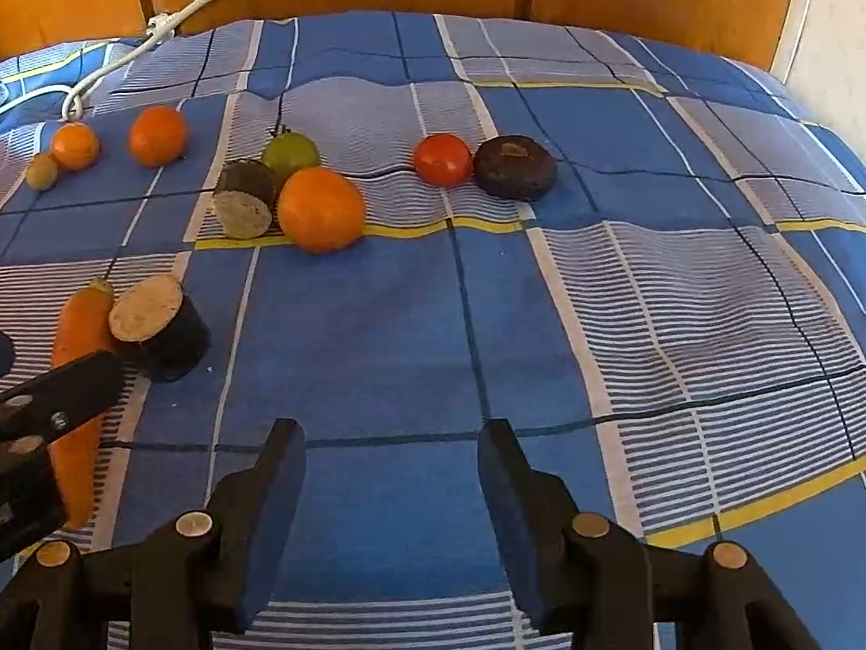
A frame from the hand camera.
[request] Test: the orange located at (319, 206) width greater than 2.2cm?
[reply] Yep.
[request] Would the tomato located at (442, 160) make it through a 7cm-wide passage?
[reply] Yep.
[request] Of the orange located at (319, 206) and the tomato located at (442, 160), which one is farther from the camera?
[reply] The tomato is the farther one.
